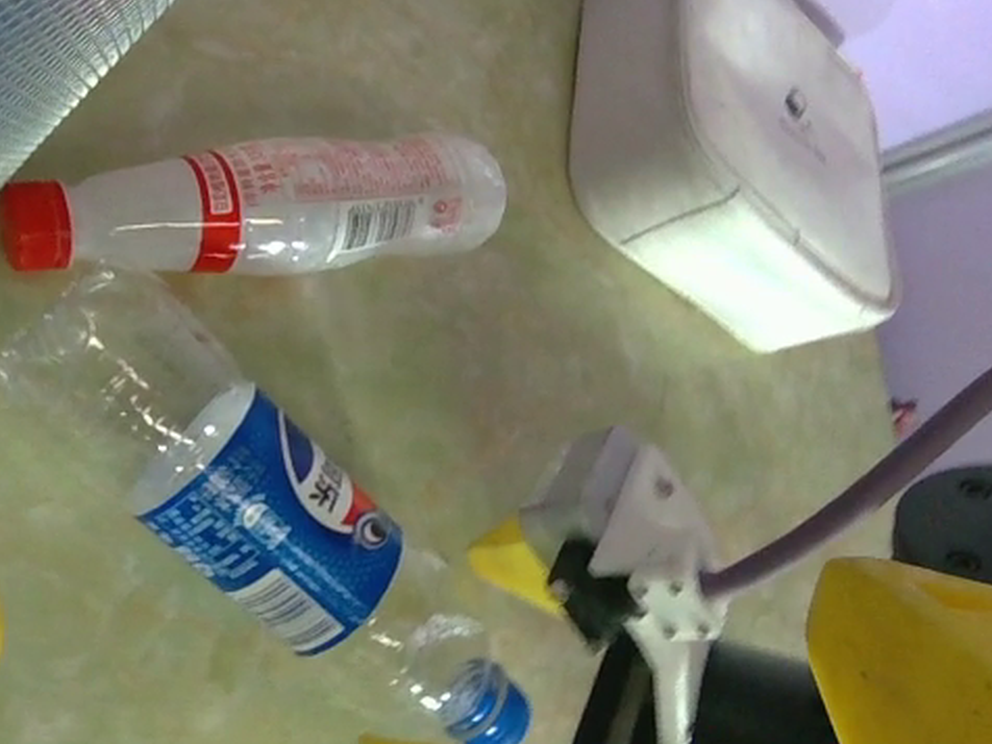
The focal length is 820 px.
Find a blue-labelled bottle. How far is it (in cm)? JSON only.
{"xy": [232, 484], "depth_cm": 25.1}
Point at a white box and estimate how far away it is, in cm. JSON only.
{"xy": [722, 161], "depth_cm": 45.5}
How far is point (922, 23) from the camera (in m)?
0.660
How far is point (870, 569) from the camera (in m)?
0.088
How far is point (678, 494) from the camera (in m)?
0.239
